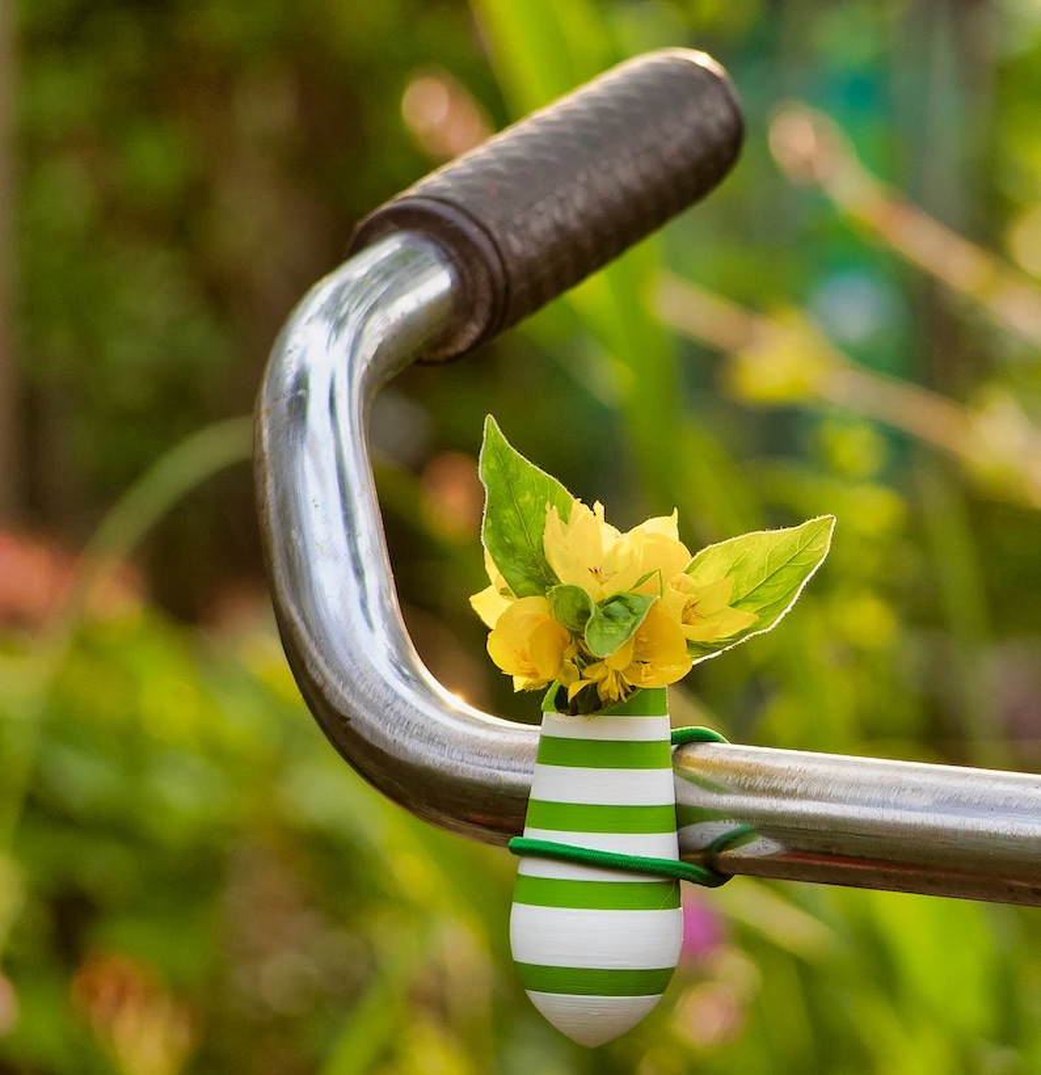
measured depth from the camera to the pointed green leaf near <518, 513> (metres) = 0.398
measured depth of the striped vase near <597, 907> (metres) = 0.394
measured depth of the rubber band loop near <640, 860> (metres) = 0.393
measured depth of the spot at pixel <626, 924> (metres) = 0.394
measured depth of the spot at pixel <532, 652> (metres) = 0.392
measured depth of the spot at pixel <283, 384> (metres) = 0.476
